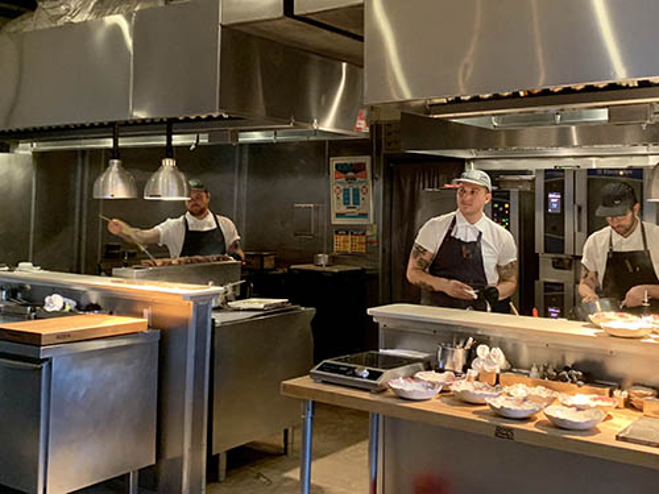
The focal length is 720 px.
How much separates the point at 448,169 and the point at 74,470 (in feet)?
14.9

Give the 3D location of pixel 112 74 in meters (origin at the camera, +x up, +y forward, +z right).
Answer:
(1.02, 4.22, -1.28)

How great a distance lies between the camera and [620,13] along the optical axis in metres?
2.68

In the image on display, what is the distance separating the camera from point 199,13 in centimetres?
378

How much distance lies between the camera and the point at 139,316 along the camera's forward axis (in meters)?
4.19

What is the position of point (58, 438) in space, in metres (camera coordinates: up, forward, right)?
(-0.94, 3.52, -1.33)

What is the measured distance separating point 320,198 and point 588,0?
16.9 ft

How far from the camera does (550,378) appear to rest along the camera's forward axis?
121 inches

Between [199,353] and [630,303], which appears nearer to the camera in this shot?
[199,353]

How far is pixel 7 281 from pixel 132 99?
1673 millimetres

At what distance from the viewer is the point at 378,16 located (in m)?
3.22

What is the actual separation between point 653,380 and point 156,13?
3.13 meters

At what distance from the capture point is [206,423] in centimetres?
413

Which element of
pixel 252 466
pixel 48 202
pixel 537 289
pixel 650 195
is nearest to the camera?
pixel 650 195

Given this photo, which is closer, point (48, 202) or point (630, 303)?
point (630, 303)

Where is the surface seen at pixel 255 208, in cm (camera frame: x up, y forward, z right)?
(44, 821, -85)

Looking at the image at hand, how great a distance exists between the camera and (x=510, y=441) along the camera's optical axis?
10.4 ft

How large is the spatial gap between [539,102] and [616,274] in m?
2.58

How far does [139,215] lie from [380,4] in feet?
19.1

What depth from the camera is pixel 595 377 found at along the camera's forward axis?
3068mm

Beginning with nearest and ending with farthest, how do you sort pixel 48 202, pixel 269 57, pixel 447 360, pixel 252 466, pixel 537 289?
pixel 447 360 → pixel 269 57 → pixel 252 466 → pixel 537 289 → pixel 48 202

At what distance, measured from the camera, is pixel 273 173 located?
26.6 ft
